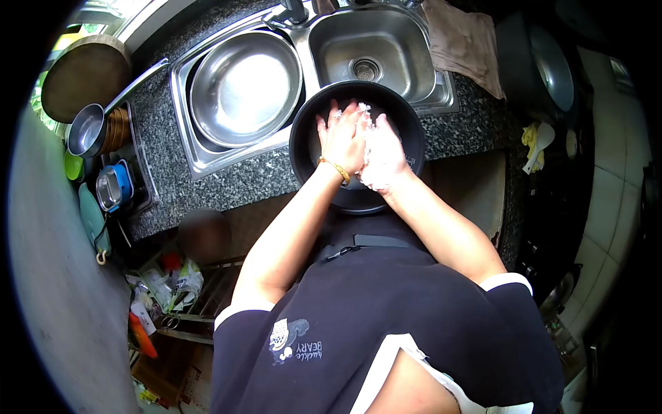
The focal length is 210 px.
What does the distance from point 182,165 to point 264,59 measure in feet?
1.230

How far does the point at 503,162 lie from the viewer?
0.494 metres

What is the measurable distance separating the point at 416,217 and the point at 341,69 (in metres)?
0.506

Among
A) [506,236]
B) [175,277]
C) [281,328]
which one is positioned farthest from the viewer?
[175,277]

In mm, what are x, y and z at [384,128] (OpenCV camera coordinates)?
(74, -129, 292)

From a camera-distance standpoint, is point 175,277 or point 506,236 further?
point 175,277

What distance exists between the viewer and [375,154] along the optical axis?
0.304 meters

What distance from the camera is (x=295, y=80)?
1.469 ft

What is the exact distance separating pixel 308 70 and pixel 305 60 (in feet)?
0.084

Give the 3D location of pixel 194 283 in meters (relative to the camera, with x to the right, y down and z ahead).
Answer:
(-0.819, 0.396, 0.996)

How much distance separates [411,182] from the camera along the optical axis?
286 mm

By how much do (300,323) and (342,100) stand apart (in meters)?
0.357

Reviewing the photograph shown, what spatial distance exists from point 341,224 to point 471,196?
0.696 metres

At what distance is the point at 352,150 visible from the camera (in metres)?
0.293

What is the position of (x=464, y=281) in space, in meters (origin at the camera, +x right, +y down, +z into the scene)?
(0.146, 0.075, 0.200)

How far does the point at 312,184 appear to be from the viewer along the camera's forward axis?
1.002 ft

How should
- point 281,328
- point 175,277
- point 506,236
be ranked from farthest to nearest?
point 175,277
point 506,236
point 281,328

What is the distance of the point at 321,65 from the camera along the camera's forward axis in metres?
0.486

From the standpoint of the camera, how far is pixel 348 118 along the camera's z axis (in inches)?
12.55

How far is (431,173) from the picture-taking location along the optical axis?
1183 mm

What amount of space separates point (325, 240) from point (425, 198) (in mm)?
188

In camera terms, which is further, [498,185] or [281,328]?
[498,185]
